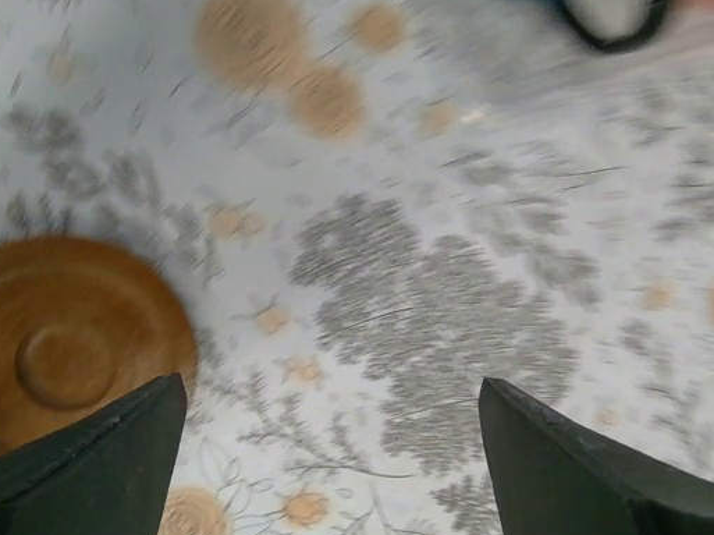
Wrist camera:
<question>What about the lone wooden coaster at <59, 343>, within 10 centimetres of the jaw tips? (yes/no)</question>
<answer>No.</answer>
